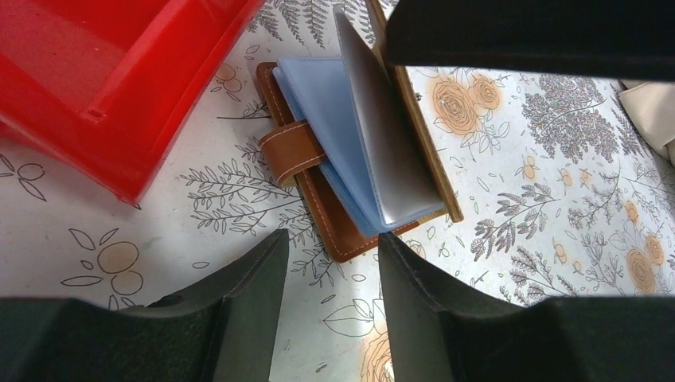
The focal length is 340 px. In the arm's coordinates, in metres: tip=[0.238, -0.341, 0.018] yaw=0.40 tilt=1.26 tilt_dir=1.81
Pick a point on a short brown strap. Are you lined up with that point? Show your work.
Short brown strap: at (291, 149)
Where the gripper would land if it went straight down: (334, 237)
Gap right in the picture ≈ -0.023 m
Gap up in the picture ≈ 0.035 m
Picture right, in the arm's axes = (cos(yaw), sin(yaw)) = (cos(0.40), sin(0.40)) = (0.921, 0.389)
Picture up, in the arm's axes = (-sin(yaw), cos(yaw)) = (-0.389, 0.921)
Move = gap right × picture right + gap up × picture up = -0.023 × (0.921, 0.389) + 0.035 × (-0.389, 0.921) = (-0.035, 0.023) m
Target = tip + move = (0.238, -0.341) + (-0.035, 0.023) = (0.203, -0.318) m
Length of the move = √((-0.035)² + 0.023²) = 0.042 m
Lined up (within 0.02 m)? 0.042 ≥ 0.02, so no
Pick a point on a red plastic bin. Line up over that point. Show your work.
Red plastic bin: at (108, 87)
Where the gripper would land if it went straight down: (334, 237)
Gap right in the picture ≈ -0.087 m
Gap up in the picture ≈ 0.028 m
Picture right, in the arm's axes = (cos(yaw), sin(yaw)) = (cos(0.40), sin(0.40)) = (0.921, 0.389)
Picture up, in the arm's axes = (-sin(yaw), cos(yaw)) = (-0.389, 0.921)
Move = gap right × picture right + gap up × picture up = -0.087 × (0.921, 0.389) + 0.028 × (-0.389, 0.921) = (-0.091, -0.008) m
Target = tip + move = (0.238, -0.341) + (-0.091, -0.008) = (0.147, -0.349) m
Length of the move = √((-0.091)² + (-0.008)²) = 0.091 m
Lined up before the move (within 0.02 m)? 0.091 ≥ 0.02, so no
